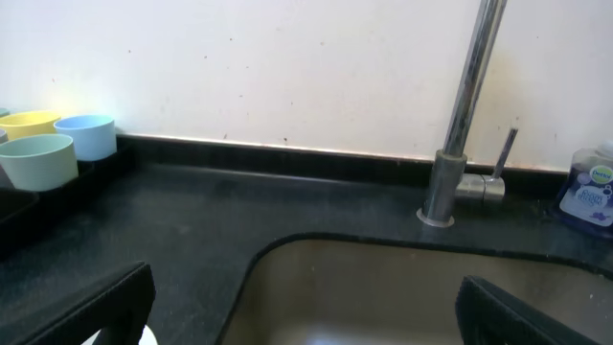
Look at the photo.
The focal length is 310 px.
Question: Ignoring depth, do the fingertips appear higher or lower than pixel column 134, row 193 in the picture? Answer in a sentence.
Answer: In the picture, the fingertips appear lower than pixel column 134, row 193.

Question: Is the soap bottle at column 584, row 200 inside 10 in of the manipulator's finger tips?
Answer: Nope

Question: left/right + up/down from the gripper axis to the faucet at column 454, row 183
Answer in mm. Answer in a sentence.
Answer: It's 172 mm to the right and 108 mm down in the gripper's frame.

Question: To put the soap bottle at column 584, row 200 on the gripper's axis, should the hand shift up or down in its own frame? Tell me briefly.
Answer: It's down in the gripper's frame.

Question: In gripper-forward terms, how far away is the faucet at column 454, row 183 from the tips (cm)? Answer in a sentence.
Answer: In the pointing direction, the distance still to close between the jaws and the faucet at column 454, row 183 is 25.6 cm.

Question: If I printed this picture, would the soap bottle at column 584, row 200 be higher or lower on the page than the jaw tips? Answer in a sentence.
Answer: In the picture, the soap bottle at column 584, row 200 appears higher than the jaw tips.

